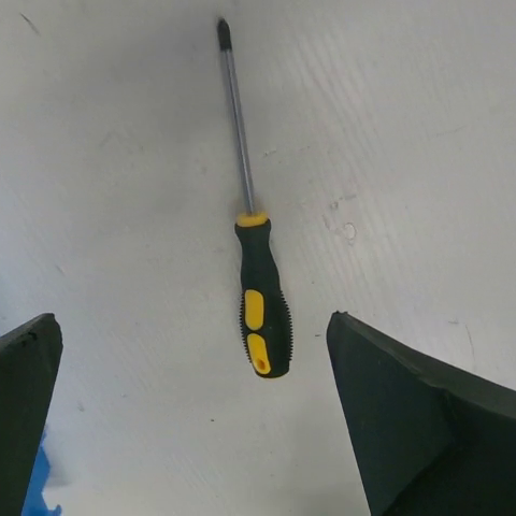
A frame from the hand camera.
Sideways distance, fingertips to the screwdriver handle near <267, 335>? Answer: right 4.0 cm
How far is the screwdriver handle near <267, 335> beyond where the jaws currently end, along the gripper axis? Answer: roughly 5.8 cm
